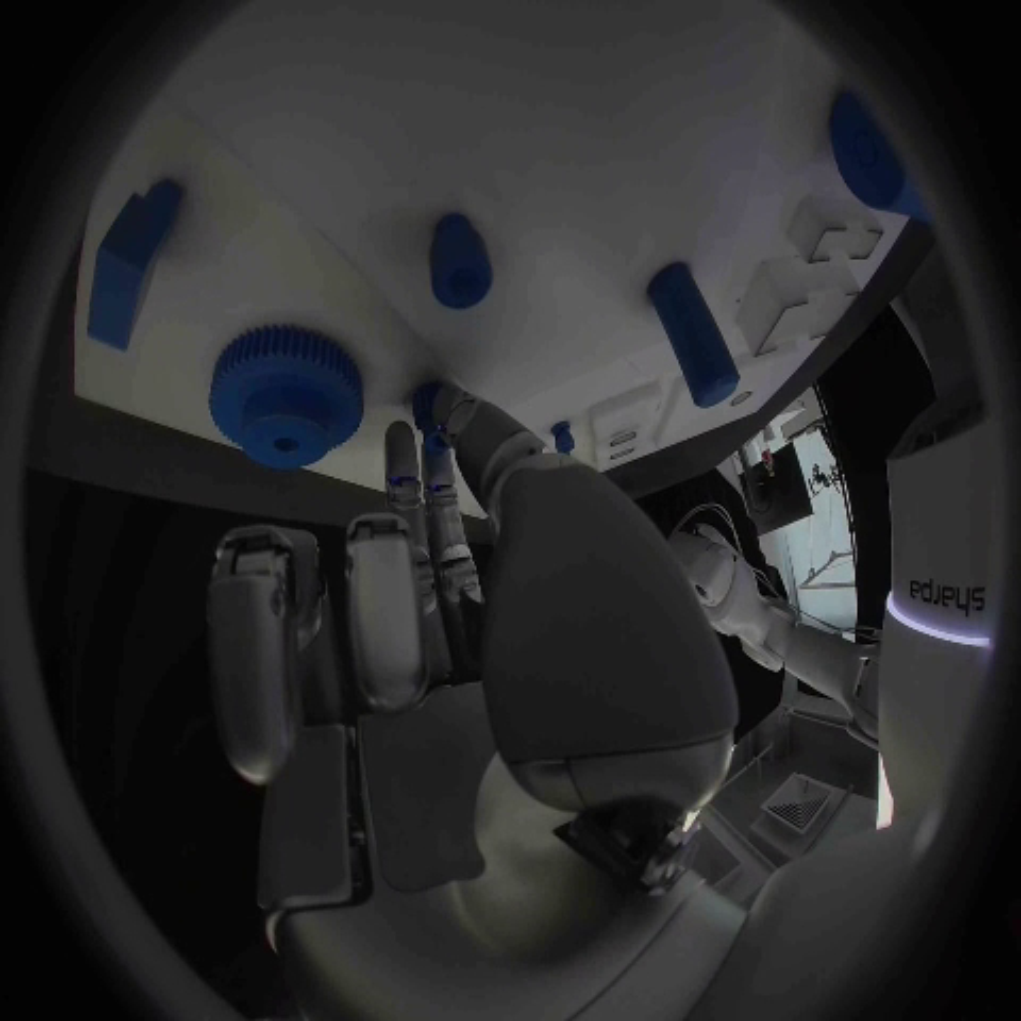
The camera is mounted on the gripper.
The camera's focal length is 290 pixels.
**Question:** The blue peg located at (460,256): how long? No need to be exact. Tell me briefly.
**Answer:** End to end, the blue peg located at (460,256) spans about 2 cm.

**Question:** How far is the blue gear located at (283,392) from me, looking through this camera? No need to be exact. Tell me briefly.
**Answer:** Measured from the camera, the blue gear located at (283,392) is 7 cm away.

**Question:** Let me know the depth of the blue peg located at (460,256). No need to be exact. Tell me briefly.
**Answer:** Looking through the camera, the blue peg located at (460,256) is about 5 cm away.

